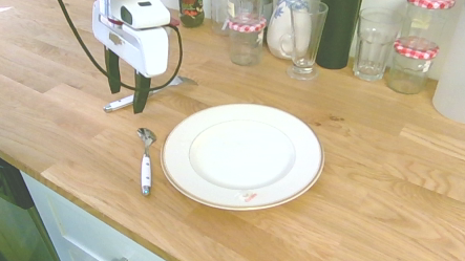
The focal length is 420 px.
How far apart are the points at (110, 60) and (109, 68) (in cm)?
2.0
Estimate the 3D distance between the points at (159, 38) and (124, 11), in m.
0.064
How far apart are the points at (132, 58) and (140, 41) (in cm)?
5.5
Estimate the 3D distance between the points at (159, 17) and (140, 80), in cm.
11.8
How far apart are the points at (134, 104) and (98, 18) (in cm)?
16.7
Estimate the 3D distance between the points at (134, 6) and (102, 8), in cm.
6.4
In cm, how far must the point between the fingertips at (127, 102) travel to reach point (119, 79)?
5.0
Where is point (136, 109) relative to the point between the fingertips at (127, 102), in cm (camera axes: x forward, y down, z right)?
-4.0, 1.6, 2.7
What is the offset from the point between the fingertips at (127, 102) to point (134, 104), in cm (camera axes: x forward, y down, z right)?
-4.5, 0.7, 2.5
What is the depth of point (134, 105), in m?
0.741
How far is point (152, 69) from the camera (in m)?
0.660
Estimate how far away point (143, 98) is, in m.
0.736
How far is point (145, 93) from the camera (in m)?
0.733
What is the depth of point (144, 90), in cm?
72.6
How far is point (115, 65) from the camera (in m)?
0.776
